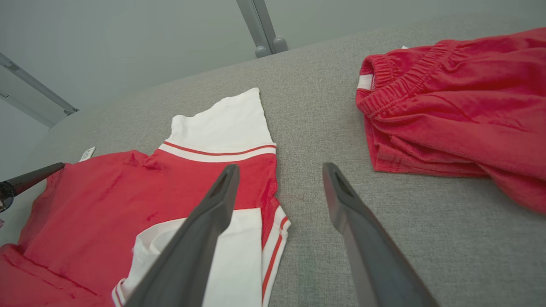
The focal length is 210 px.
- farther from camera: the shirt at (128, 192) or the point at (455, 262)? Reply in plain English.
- As for the shirt at (128, 192) and the point at (455, 262), the farther away is the shirt at (128, 192).
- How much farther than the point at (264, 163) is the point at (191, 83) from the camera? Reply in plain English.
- The offset in depth of the point at (191, 83) relative to the point at (264, 163) is 188mm.
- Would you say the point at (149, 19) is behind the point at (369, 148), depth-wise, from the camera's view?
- yes
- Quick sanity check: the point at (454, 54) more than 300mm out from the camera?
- no
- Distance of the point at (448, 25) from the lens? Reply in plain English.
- The estimated depth of the point at (448, 25) from the camera is 263mm.
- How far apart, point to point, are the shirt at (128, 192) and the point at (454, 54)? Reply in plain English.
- A string stretched from the shirt at (128, 192) to the point at (454, 54) would measure 363mm.
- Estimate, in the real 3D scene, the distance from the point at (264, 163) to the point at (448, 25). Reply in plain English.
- Straight-line distance, the point at (264, 163) to the point at (448, 25): 303mm.
